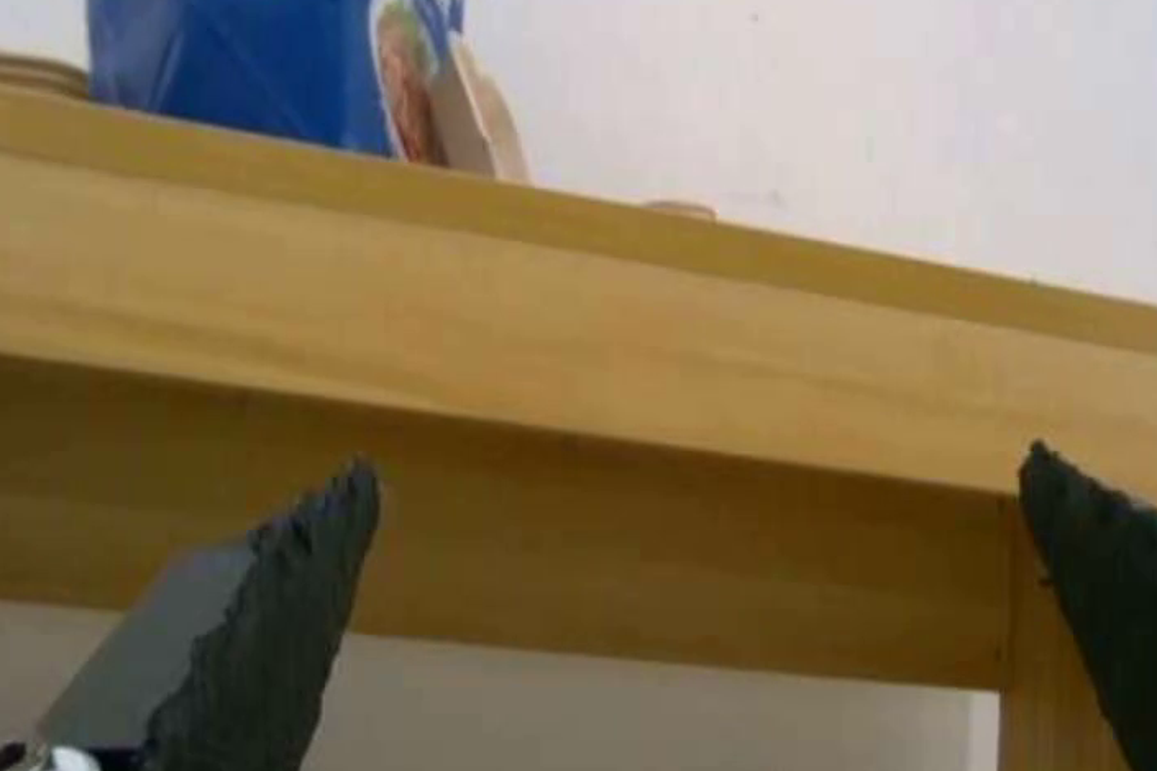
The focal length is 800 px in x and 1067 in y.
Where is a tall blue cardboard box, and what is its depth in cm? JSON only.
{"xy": [271, 17], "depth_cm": 45.3}
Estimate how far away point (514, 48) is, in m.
0.836
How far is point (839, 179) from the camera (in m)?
0.875
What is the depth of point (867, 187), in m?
0.879
